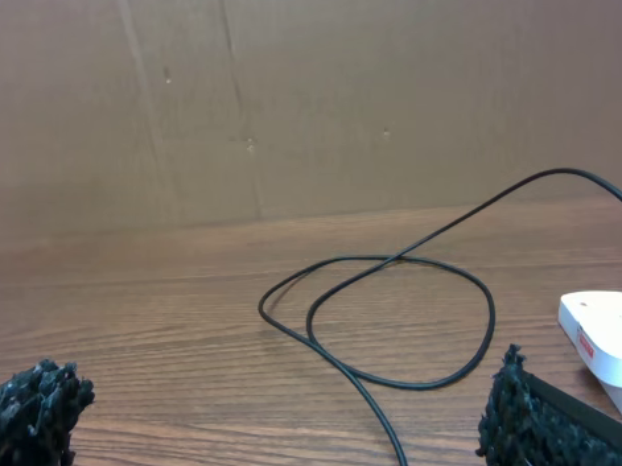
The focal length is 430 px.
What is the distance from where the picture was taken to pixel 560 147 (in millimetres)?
569

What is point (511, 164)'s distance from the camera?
0.585 meters

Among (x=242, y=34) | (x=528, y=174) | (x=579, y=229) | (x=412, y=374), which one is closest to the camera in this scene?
(x=412, y=374)

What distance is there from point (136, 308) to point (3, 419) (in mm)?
442

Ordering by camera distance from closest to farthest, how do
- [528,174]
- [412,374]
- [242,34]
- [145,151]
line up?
[412,374], [242,34], [528,174], [145,151]

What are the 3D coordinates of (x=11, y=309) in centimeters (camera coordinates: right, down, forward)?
(-37.8, 9.7, 51.6)

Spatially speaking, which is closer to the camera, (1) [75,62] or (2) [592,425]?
(2) [592,425]

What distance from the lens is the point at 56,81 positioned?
0.606 m

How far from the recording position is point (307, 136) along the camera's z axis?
59.9cm

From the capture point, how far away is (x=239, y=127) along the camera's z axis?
60.5 centimetres

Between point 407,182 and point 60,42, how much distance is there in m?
0.532

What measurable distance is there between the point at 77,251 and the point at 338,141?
0.438 m

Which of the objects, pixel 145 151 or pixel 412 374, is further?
pixel 145 151

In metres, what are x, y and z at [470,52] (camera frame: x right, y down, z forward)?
(0.195, -0.221, 0.531)

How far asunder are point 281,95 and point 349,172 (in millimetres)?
142

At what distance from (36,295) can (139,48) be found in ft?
1.183

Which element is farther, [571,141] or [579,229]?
[571,141]

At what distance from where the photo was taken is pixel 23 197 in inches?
27.47

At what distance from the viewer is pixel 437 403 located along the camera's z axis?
31.4 centimetres

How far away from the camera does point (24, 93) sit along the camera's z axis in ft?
2.032

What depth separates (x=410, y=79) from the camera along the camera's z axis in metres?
0.553

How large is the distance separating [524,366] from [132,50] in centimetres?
59.4

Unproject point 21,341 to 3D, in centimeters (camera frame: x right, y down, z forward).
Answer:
(-31.8, 11.9, 45.0)
